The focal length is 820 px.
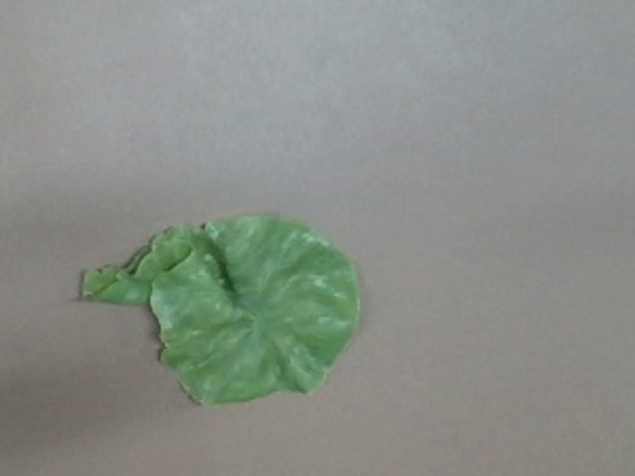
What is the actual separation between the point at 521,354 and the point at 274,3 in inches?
9.54

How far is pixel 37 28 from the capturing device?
1.324 feet

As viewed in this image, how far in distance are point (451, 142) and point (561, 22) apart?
0.286 ft

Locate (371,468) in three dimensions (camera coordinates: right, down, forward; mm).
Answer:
(30, 133, 485)

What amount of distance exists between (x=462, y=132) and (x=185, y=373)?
200 millimetres

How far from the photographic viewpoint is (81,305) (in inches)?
17.12

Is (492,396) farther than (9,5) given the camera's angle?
Yes

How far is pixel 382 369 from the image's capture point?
18.67 inches

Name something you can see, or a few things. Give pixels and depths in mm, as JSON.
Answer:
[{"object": "lettuce", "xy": [244, 309], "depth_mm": 446}]

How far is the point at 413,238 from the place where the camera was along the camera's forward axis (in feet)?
1.52

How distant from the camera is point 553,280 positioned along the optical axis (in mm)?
483

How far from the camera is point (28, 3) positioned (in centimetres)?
40.1

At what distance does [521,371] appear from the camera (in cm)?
49.0

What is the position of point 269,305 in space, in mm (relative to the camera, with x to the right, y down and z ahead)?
(-27, 37, 448)

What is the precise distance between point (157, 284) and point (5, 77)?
0.13 meters

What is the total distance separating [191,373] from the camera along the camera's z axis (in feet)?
1.47
